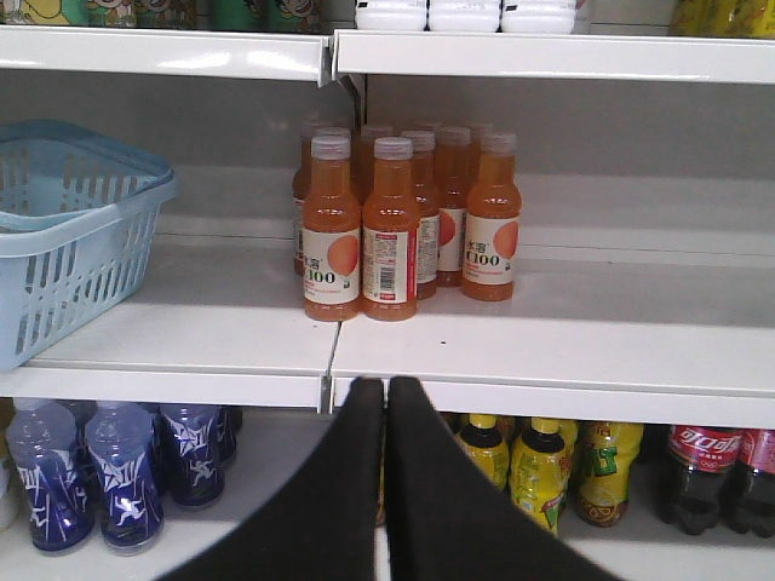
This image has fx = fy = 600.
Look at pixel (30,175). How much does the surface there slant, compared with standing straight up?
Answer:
About 3 deg
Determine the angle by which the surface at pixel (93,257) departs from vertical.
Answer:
About 5 deg
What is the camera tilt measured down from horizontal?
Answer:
About 24 deg
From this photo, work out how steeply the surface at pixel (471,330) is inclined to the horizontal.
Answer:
About 0 deg
